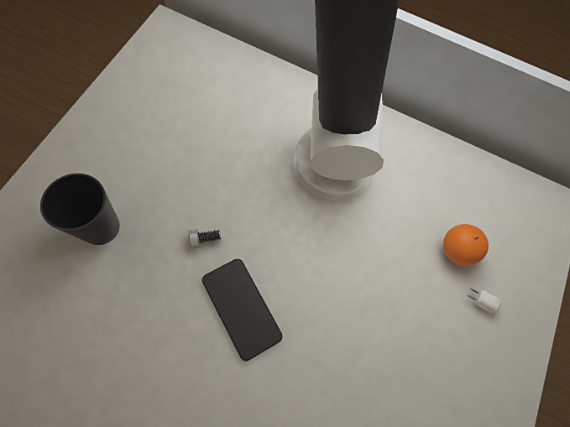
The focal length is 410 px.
The distance from the camera to the phone seen at (242,309) is 629 mm.
Between the bolt seen at (202,237) and the spot at pixel (48,213), the one that lies farther from the camera is the bolt seen at (202,237).
Looking through the camera, the cup seen at (79,208) is about 639 mm away.
The range from the camera to the spot at pixel (320,33) is 430 mm.
The spot at pixel (474,106) appears at a camera distance of 738 mm.
In this photo, of the spot at pixel (53,221) and the spot at pixel (111,183), the one closer to the camera is the spot at pixel (53,221).
